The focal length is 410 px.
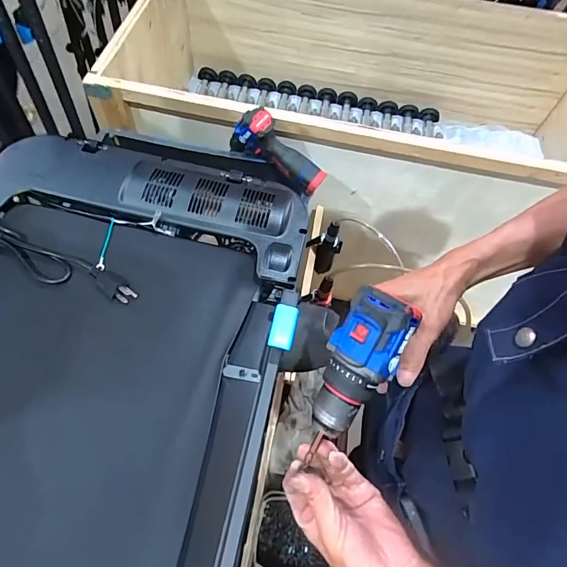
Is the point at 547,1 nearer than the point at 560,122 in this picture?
Yes

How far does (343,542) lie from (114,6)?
4.866 ft

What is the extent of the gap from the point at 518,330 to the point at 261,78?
1284 millimetres

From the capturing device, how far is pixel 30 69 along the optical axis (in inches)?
35.84

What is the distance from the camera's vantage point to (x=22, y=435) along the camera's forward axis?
479 mm

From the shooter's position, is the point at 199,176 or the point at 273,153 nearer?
the point at 199,176

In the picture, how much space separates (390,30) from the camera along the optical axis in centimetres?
119.8

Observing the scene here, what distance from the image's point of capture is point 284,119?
0.794 metres

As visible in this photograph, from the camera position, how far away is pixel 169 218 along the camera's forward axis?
0.565m

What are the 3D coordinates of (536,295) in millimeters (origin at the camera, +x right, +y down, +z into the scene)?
(181, 7, 296)

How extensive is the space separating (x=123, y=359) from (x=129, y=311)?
0.205 ft

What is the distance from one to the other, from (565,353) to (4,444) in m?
0.552

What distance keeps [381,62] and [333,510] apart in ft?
4.349

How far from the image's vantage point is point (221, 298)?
549 mm

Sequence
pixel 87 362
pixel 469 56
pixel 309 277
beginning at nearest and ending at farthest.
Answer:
pixel 87 362, pixel 309 277, pixel 469 56

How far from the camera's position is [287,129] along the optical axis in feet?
2.672

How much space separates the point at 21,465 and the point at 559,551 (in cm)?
51.1

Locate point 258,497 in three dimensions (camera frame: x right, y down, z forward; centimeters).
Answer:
(-4.0, 33.2, 66.4)

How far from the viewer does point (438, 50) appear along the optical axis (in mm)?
1235

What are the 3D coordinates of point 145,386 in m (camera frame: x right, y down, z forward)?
(-0.180, 0.133, 0.539)

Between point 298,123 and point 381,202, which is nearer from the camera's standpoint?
point 298,123

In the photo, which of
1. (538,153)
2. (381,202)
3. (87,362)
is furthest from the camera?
(538,153)

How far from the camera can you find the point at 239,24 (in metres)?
1.234
